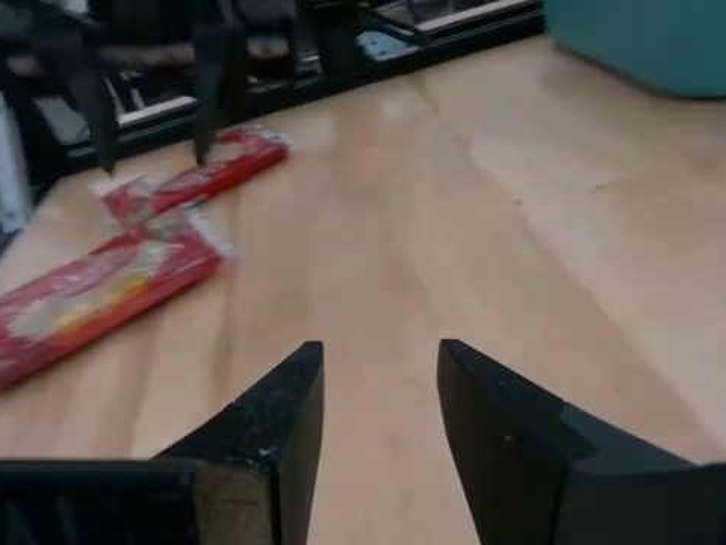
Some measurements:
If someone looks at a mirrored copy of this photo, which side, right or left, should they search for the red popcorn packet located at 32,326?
right
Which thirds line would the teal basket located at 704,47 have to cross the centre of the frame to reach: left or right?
left
